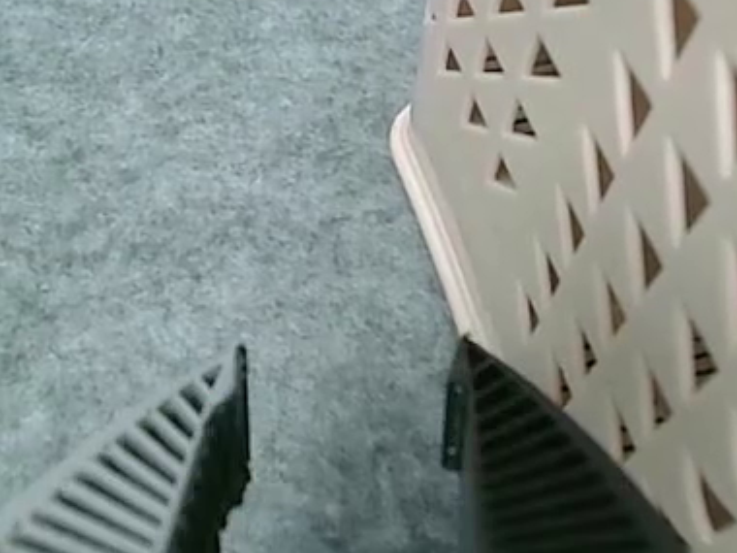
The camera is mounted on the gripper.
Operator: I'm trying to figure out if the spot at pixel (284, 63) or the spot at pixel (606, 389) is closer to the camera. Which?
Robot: The spot at pixel (606, 389)
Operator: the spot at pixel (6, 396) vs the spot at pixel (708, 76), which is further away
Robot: The spot at pixel (6, 396)
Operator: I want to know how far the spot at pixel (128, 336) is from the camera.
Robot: 0.181m
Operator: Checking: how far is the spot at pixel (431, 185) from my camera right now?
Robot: 0.196m
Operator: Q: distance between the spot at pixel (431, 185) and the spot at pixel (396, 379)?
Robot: 0.043m
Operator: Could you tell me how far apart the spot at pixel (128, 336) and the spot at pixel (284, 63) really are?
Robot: 0.079m
